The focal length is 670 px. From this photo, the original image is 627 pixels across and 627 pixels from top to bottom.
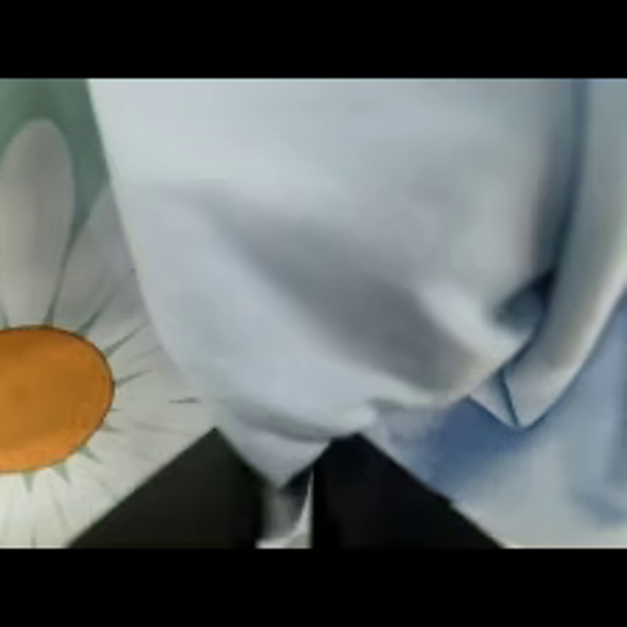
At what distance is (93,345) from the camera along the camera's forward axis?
0.13 metres

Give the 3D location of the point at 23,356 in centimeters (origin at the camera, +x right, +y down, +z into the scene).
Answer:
(-5.2, 0.6, 12.9)

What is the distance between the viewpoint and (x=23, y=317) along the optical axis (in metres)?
0.13

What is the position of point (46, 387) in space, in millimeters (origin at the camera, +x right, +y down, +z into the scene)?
(-49, 13, 134)

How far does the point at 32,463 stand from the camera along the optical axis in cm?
14.2

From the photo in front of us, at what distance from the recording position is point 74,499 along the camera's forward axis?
0.503 ft

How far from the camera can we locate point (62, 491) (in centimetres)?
15.0

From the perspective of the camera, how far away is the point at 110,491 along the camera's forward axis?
0.514 ft

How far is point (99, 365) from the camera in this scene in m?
0.14

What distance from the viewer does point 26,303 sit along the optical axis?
0.411 feet

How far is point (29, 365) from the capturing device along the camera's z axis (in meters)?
0.13

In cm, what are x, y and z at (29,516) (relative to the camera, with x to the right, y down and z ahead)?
(-5.9, 4.3, 15.0)
